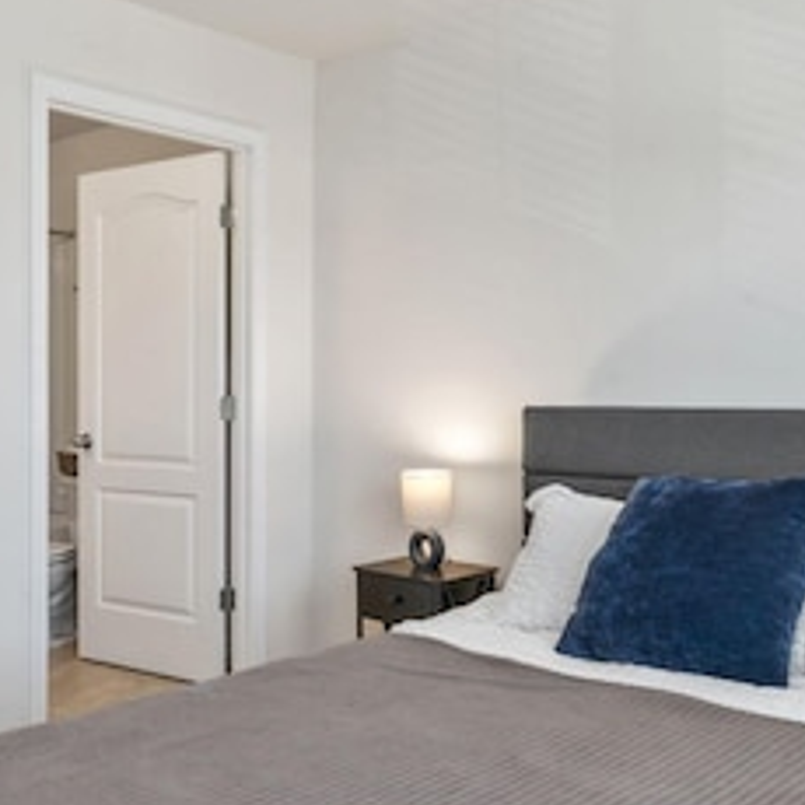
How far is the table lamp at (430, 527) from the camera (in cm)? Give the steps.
Opposite edges: (425, 467), (425, 574)
Actual size ≈ 35.4 cm
Apparent size = 574 - 467 = 107 px
Focal length ≈ 1090 px
Distance from the camera = focal length × actual size / apparent size = 1090 × 35.4 / 107 = 360.6 cm
